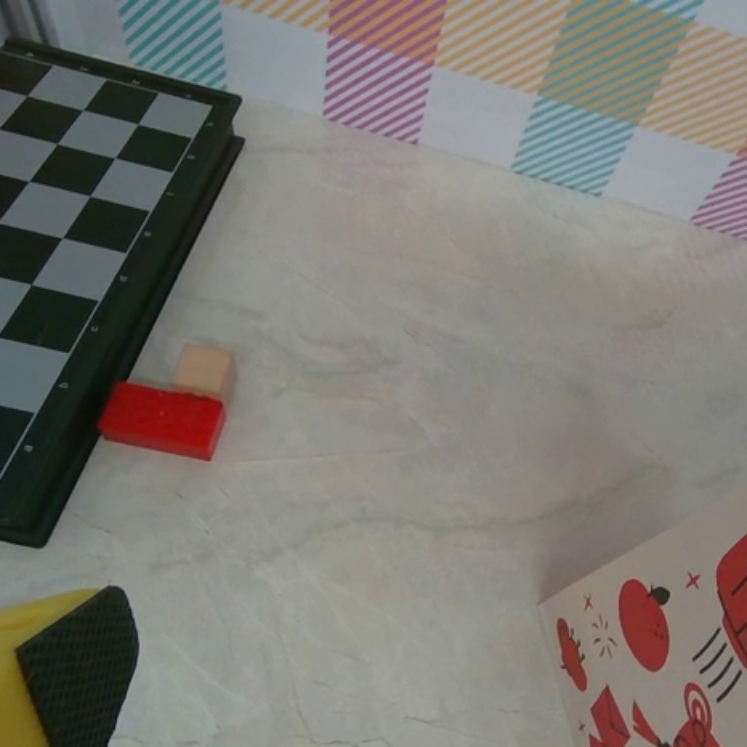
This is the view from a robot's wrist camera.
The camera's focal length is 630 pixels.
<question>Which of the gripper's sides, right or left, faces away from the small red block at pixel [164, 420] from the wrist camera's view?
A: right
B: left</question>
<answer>A</answer>
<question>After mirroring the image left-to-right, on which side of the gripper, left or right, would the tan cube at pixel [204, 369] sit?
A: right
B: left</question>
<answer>A</answer>
